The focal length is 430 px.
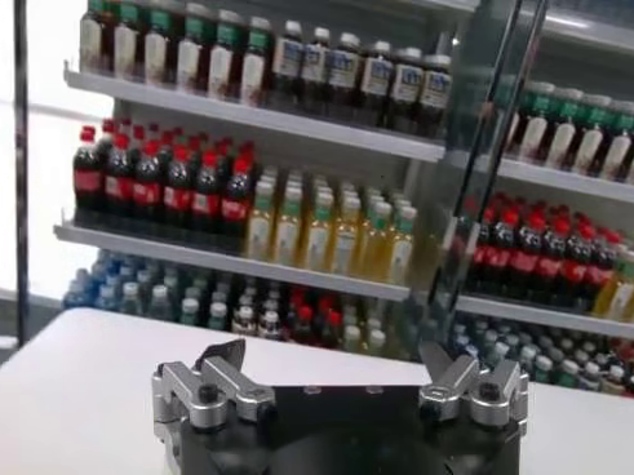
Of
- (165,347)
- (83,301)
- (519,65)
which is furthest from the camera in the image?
(83,301)

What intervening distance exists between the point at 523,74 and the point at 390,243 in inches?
17.58

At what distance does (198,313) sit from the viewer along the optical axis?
1.087 m

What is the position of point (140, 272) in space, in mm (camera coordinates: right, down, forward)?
(-462, 93, 1098)

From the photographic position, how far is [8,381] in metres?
0.389

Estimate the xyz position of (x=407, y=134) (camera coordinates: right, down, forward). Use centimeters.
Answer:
(20.2, -22.9, 95.3)

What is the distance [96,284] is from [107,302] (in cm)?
7.7

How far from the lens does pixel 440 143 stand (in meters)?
0.952

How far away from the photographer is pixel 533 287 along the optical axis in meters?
1.062

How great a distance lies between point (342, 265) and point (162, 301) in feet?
1.505

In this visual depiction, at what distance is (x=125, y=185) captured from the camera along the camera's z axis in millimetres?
962

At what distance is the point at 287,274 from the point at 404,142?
1.334 feet

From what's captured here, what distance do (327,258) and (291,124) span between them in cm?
33.4

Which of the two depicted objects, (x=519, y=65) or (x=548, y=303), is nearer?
(x=519, y=65)

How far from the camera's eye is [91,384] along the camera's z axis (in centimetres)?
41.1

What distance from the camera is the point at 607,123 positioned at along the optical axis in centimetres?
96.5

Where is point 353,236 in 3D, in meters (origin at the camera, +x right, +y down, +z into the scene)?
(0.084, -0.001, 1.000)

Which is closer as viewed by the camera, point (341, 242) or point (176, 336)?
point (176, 336)

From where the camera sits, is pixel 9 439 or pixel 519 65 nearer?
pixel 9 439

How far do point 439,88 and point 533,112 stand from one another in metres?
0.230

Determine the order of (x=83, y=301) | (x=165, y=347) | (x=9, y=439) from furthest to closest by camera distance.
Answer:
(x=83, y=301) > (x=165, y=347) > (x=9, y=439)

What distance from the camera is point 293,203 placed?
98.5cm

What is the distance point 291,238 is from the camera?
1000 millimetres
